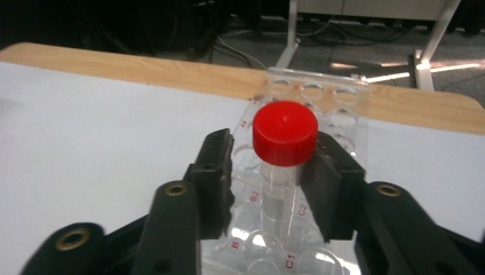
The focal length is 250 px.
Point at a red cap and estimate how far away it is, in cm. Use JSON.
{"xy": [285, 124], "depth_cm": 6.6}
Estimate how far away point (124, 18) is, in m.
1.360
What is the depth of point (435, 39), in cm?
124.2
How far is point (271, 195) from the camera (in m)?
0.082
